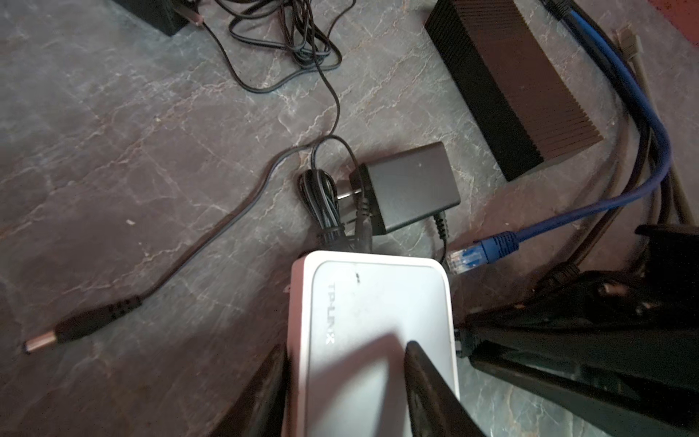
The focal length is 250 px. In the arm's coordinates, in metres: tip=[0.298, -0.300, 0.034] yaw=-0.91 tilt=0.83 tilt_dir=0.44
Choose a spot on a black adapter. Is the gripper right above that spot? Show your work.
Black adapter: pixel (411, 190)
Going straight down, the gripper lands at: (344, 359)
Error right in the image ≈ 0.036 m
Error up in the image ≈ 0.071 m
Image right, in the arm's axes = (cos(yaw), sin(yaw)) = (cos(-0.91), sin(-0.91)) = (0.614, -0.790)
Image up, in the arm's axes = (-sin(yaw), cos(yaw)) = (0.790, 0.614)
Move = error right · image right + error up · image up = 0.036 · (0.614, -0.790) + 0.071 · (0.790, 0.614) = (0.078, 0.015) m
Target = tip + move = (0.298, -0.300) + (0.078, 0.015) = (0.376, -0.285) m
Length of the move = √(0.078² + 0.015²) = 0.079 m
Lined up (within 0.02 m)? 0.079 ≥ 0.02, so no
